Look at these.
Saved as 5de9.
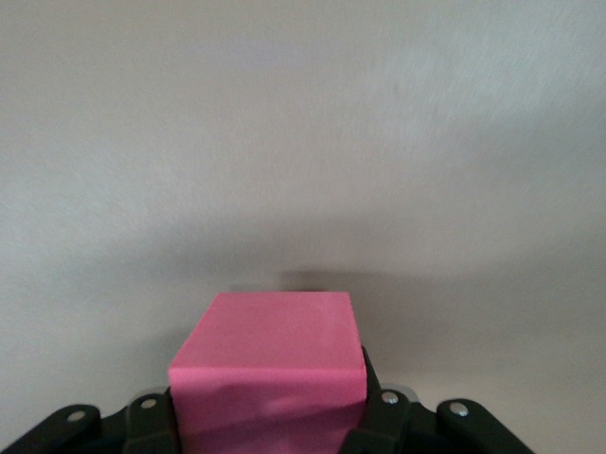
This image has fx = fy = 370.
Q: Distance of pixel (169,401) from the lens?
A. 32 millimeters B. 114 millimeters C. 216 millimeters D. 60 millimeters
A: B.
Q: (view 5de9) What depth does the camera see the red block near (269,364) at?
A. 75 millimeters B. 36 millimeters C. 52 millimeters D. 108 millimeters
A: D.
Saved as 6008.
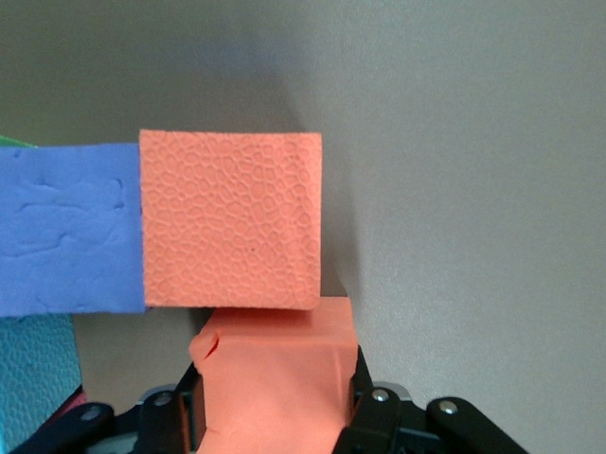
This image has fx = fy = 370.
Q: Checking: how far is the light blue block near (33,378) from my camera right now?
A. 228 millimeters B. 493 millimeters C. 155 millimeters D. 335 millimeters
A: C.
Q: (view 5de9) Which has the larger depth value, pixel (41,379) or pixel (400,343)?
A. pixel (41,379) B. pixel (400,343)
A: A.
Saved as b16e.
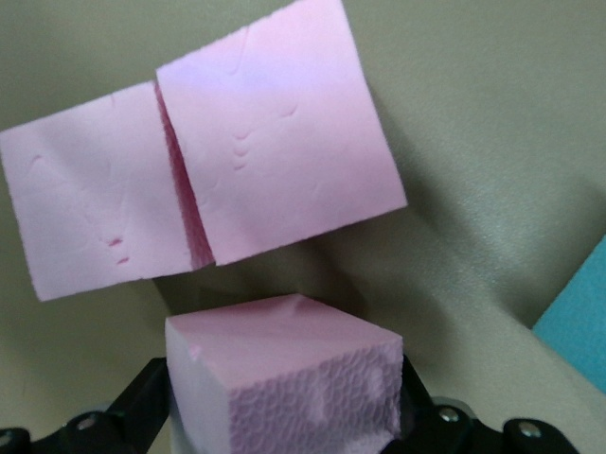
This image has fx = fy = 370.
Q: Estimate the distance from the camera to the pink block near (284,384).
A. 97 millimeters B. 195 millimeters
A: A.
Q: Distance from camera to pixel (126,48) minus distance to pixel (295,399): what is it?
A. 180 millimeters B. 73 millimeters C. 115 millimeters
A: B.
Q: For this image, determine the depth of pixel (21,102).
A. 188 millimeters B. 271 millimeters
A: A.
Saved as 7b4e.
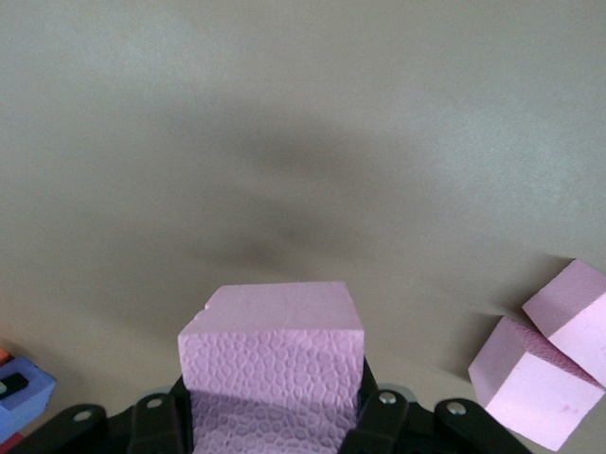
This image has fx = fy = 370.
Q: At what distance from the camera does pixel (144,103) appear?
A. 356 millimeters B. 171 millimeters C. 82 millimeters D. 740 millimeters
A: A.
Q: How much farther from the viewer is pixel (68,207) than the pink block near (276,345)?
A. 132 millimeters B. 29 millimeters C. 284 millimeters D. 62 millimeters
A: C.
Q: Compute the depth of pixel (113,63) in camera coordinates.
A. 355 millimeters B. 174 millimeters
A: A.
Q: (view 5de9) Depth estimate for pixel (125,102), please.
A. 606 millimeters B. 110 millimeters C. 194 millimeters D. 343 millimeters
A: C.
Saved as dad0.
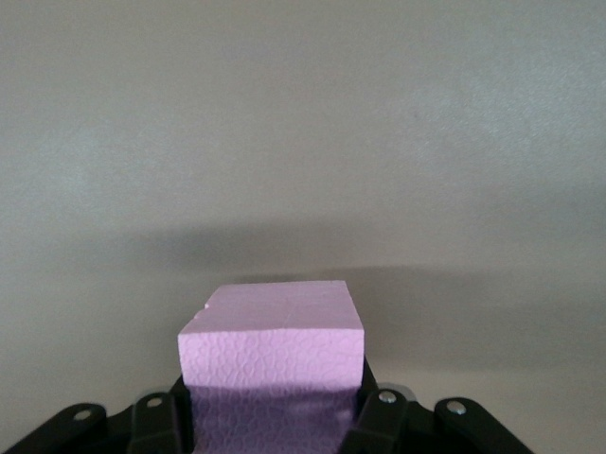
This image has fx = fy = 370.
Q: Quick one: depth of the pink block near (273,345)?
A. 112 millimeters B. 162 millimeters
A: A.
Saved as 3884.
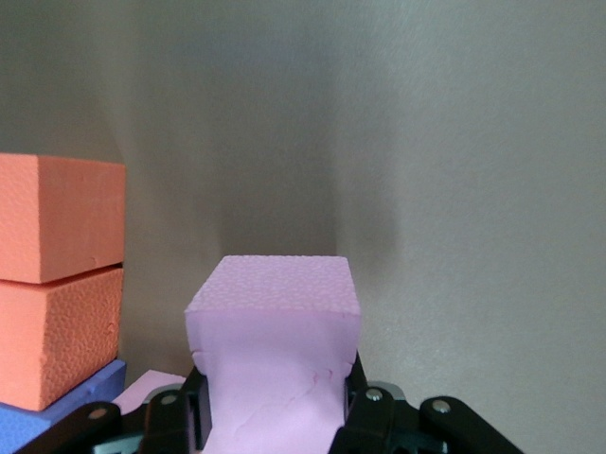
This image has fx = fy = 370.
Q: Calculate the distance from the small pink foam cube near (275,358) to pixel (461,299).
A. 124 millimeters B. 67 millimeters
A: A.
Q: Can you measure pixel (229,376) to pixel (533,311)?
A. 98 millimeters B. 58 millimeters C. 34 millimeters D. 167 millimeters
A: D.
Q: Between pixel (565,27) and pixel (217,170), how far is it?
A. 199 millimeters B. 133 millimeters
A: A.
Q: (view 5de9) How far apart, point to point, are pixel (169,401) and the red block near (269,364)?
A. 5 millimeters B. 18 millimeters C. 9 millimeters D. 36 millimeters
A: D.
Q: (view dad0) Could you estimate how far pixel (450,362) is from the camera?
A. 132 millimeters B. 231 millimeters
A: B.
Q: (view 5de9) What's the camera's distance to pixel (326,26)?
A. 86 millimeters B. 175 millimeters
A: B.
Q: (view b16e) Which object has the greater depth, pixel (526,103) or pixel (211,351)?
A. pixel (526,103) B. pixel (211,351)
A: A.
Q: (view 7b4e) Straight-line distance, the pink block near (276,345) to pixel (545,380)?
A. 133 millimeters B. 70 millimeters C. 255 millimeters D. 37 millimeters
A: C.
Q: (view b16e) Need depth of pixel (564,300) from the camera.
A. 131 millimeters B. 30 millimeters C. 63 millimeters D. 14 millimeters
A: A.
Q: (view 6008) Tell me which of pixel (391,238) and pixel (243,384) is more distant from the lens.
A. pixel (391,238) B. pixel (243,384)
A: A.
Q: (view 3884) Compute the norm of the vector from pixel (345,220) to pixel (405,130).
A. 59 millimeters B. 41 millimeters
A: A.
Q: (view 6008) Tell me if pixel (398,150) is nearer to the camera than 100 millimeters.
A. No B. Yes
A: A.
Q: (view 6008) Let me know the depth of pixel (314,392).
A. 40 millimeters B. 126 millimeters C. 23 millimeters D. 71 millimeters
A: B.
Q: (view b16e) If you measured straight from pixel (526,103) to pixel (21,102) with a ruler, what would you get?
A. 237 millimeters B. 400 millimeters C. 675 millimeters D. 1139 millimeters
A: A.
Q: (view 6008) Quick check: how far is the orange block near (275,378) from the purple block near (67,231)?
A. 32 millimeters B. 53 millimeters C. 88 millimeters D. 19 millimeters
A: C.
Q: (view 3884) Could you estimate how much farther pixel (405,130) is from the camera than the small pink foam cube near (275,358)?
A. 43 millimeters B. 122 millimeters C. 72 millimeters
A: C.
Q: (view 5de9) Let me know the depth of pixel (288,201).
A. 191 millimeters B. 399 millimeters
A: A.
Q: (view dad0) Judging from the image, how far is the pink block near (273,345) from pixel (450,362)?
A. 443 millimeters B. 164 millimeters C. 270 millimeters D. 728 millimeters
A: B.
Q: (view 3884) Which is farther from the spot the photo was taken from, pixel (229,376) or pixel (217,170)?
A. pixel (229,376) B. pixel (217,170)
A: B.
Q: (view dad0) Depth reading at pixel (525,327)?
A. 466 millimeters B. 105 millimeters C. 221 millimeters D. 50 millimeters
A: C.
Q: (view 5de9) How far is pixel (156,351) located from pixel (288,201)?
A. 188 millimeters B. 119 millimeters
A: B.
